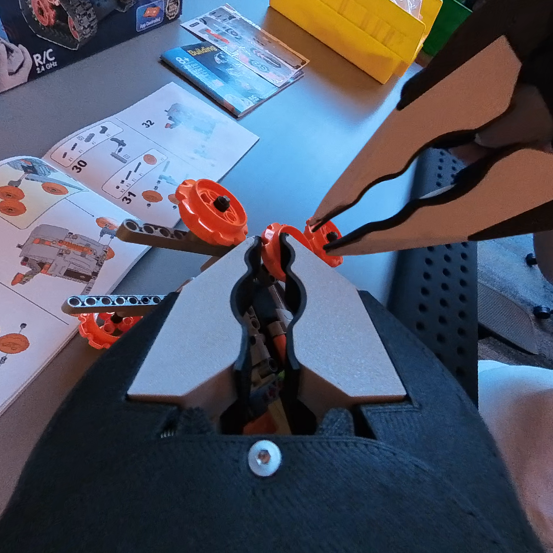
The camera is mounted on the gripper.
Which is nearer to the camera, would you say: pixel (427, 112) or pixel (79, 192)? pixel (427, 112)
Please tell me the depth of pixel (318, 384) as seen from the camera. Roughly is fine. 7 centimeters
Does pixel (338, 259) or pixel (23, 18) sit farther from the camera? pixel (23, 18)
